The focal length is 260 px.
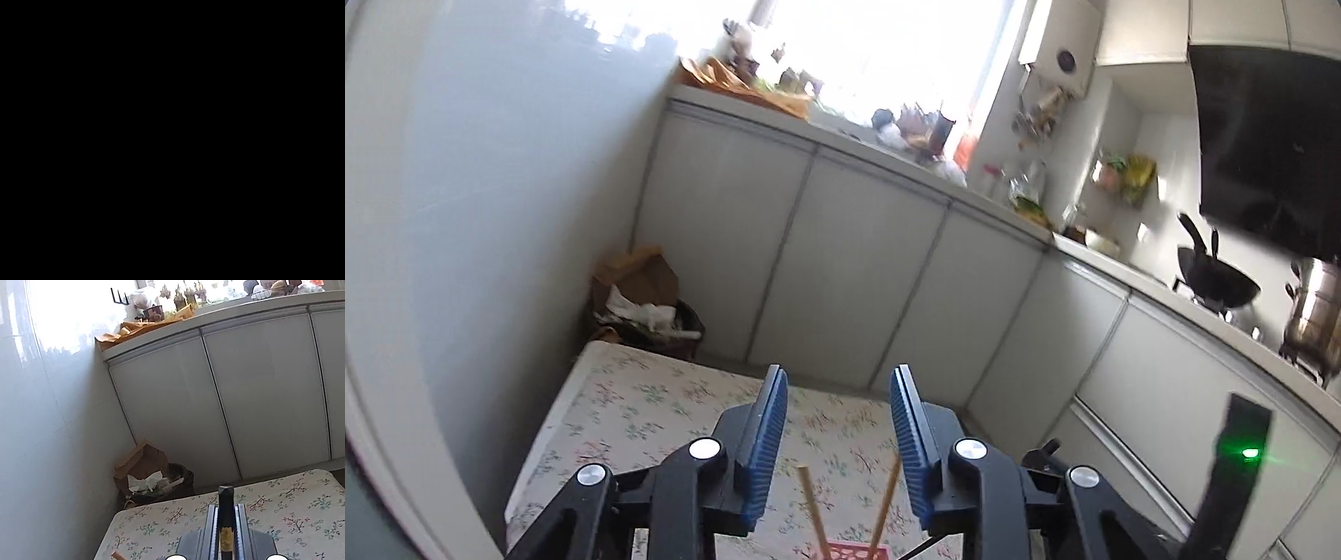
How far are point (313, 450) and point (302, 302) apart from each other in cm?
59.4

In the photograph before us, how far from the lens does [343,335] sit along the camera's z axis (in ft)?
2.448

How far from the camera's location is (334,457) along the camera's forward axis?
2.971ft

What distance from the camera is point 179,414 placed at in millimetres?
1005

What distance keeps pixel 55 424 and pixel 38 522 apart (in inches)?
10.99

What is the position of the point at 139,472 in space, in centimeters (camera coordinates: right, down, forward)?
(-12.2, 18.7, 90.8)

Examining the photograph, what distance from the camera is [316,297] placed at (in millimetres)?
730

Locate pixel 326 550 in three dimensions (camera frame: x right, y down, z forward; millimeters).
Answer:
(253, 220, 331)

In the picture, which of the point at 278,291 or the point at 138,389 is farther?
the point at 278,291

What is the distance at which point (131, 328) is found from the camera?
3.866ft

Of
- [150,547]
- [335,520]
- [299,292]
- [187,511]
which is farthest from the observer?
[299,292]

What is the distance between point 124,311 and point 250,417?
2.874 ft

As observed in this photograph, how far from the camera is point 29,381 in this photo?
2.023 feet

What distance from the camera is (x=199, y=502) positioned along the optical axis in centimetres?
60.0

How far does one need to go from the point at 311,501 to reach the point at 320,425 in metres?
0.538

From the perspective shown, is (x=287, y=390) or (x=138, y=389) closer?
(x=287, y=390)

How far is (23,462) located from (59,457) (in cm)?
13.2

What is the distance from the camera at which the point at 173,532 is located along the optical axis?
0.530 metres

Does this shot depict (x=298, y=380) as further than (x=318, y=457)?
No

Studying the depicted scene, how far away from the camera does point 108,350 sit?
0.978 m

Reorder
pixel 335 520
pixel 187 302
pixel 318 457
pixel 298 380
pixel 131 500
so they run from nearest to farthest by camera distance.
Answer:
pixel 335 520
pixel 131 500
pixel 298 380
pixel 318 457
pixel 187 302

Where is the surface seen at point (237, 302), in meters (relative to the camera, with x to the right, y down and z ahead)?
(0.332, -0.673, 1.298)

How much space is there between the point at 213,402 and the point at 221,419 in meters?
0.075
